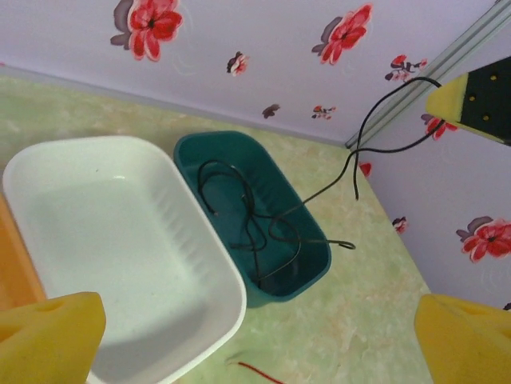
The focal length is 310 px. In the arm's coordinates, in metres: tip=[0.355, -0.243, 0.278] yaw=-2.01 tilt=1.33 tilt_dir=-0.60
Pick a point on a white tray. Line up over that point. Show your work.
White tray: pixel (119, 231)
Going straight down, the gripper lands: below the image
Error right in the image ≈ -0.030 m
Error up in the image ≈ 0.167 m
Image right, in the arm's axes = (cos(yaw), sin(yaw)) = (cos(-2.01), sin(-2.01)) = (-0.425, -0.905)
Image up, in the arm's axes = (-sin(yaw), cos(yaw)) = (0.905, -0.425)
Move = error right · image right + error up · image up = -0.030 · (-0.425, -0.905) + 0.167 · (0.905, -0.425) = (0.164, -0.044) m
Target = tip + move = (0.355, -0.243) + (0.164, -0.044) = (0.519, -0.287) m
Distance to move = √(0.164² + (-0.044)²) = 0.170 m
Lined up already (within 0.02 m)? 0.170 ≥ 0.02, so no
